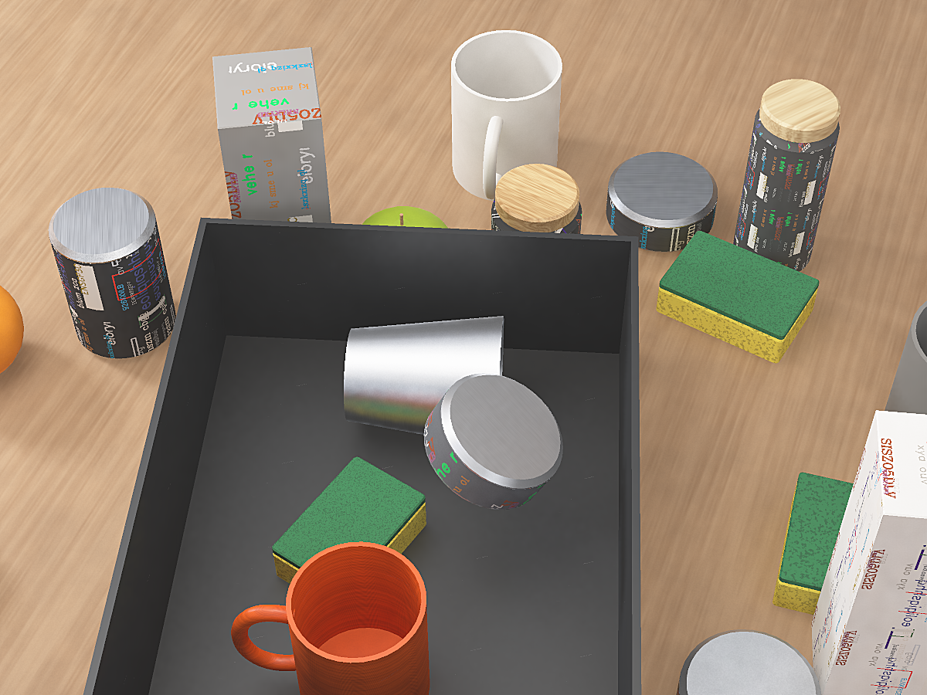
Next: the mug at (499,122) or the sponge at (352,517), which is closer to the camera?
the sponge

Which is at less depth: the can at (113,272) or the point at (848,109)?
the can at (113,272)

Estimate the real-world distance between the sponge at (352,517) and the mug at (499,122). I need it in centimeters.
34 centimeters

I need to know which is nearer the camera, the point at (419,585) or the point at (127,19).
the point at (419,585)

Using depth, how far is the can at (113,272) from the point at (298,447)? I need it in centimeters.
18 centimeters

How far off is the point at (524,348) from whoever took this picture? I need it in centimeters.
118 centimeters

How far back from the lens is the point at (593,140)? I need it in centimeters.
133 centimeters

